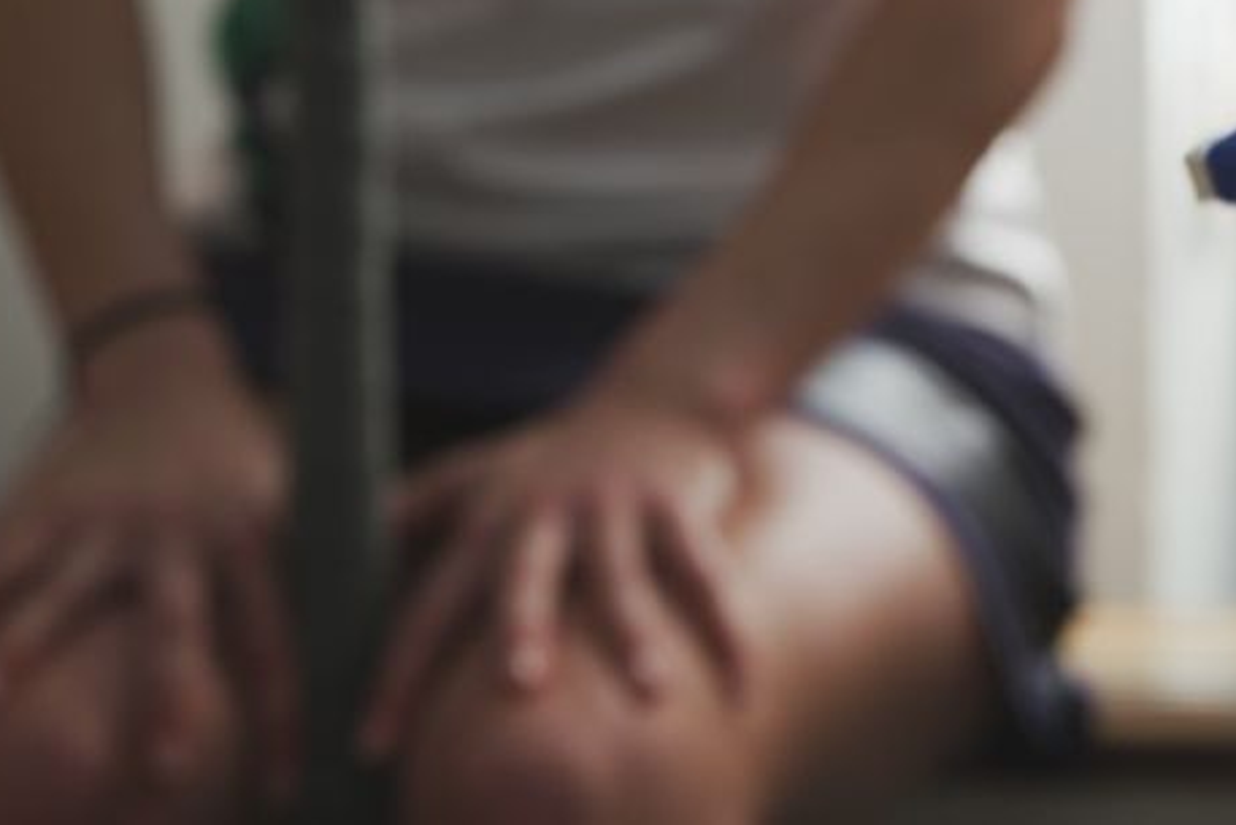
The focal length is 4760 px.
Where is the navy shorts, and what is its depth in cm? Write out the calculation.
Location: (856, 396)
Edge pixels: (217, 247), (1075, 528)
Apparent span = √((1075 - 217)² + (528 - 247)²) = 903 px
Actual span ≈ 37.0 cm
Depth = focal length · actual span / apparent span = 4760 · 37.0 / 903 = 195.0 cm
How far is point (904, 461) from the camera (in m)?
1.882
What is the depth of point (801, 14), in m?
2.019
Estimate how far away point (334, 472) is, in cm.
168.9
